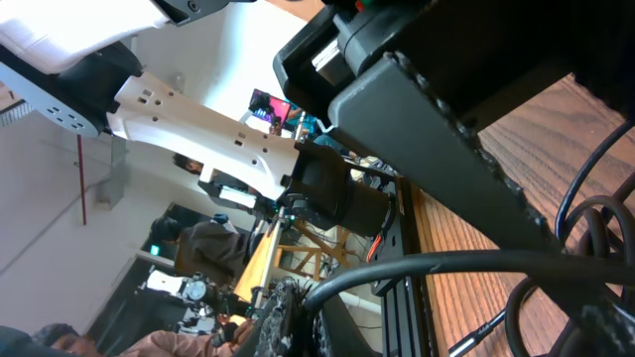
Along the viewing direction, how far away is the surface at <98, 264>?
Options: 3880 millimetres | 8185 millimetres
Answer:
3880 millimetres
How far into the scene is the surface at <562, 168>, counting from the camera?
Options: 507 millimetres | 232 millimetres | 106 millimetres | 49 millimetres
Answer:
232 millimetres
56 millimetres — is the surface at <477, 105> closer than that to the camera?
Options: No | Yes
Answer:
No
